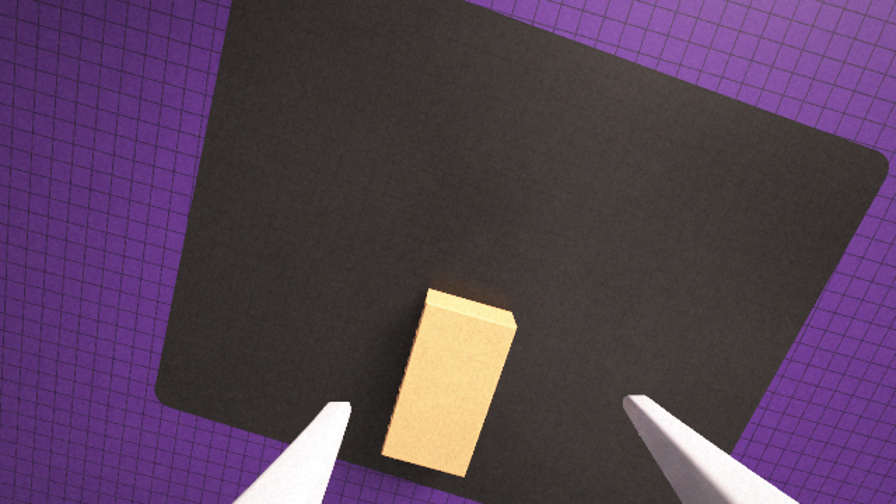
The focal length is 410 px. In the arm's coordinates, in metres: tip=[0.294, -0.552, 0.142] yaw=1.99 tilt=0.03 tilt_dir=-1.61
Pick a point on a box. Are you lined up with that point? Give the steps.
Box: at (448, 382)
Spot straight below the gripper: (473, 287)
Gap right in the picture ≈ -0.014 m
Gap up in the picture ≈ -0.043 m
Picture right, in the arm's axes = (cos(yaw), sin(yaw)) = (cos(1.99), sin(1.99)) = (-0.407, 0.913)
Picture up, in the arm's axes = (-sin(yaw), cos(yaw)) = (-0.913, -0.407)
Move = gap right · picture right + gap up · picture up = -0.014 · (-0.407, 0.913) + (-0.043) · (-0.913, -0.407) = (0.045, 0.005) m
Goal = tip + move = (0.294, -0.552) + (0.045, 0.005) = (0.339, -0.547) m
Length of the move = √(0.045² + 0.005²) = 0.045 m
Lined up (within 0.02 m)? 0.045 ≥ 0.02, so no
